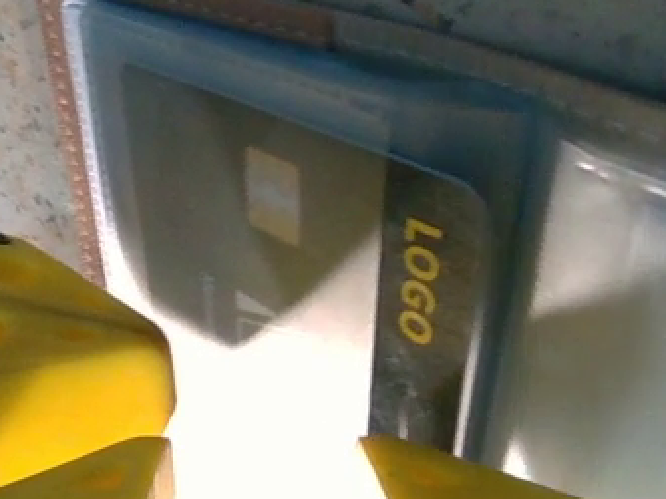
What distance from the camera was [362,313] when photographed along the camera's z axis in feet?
0.305

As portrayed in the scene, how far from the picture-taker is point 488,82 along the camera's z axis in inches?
3.03

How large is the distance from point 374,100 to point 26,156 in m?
0.105

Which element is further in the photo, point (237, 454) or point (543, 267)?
point (237, 454)

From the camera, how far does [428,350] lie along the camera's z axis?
89 millimetres

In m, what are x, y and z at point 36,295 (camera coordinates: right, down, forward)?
(-0.043, 0.007, 0.111)

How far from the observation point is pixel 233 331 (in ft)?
0.373

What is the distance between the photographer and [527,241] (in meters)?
0.077

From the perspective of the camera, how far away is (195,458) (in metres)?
0.142

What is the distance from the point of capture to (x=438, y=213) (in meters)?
0.079

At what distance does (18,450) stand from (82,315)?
0.023 meters

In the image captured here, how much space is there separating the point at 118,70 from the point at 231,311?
0.123 ft

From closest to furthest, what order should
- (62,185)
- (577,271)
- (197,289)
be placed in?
(577,271) → (197,289) → (62,185)

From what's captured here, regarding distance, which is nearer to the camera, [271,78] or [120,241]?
[271,78]

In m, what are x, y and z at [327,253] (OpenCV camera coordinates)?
(-0.001, 0.000, 0.092)

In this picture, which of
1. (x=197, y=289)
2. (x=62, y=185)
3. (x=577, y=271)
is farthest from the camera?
(x=62, y=185)

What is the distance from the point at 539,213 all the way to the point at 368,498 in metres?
0.034

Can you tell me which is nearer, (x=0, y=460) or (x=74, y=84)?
(x=0, y=460)

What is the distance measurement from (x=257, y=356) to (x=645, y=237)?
59 millimetres

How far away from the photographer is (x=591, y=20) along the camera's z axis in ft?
0.231

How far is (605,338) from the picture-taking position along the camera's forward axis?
7.7 cm

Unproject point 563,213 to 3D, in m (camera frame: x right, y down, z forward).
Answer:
(0.021, -0.003, 0.074)
